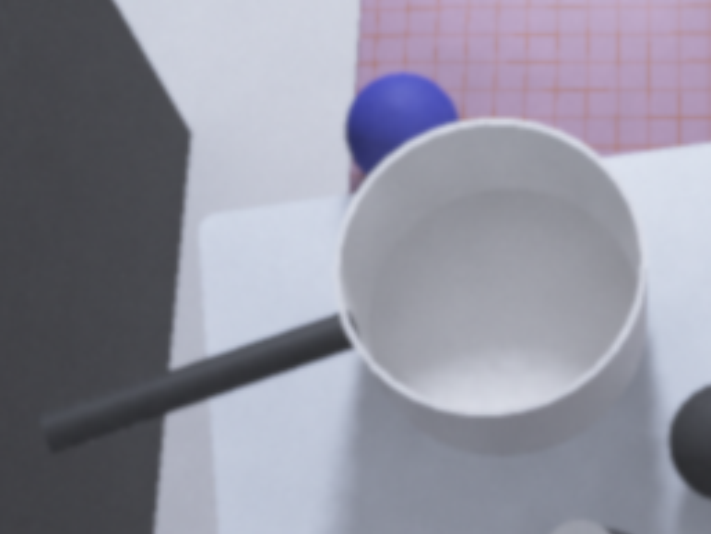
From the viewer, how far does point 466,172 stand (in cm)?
122.8

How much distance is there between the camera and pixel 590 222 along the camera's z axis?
123.8 cm

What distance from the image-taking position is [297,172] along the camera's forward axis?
2.177m

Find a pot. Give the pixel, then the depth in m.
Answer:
[455,297], 1.236 m

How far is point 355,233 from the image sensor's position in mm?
1182

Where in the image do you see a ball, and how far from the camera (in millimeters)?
(394, 117), 1210 millimeters
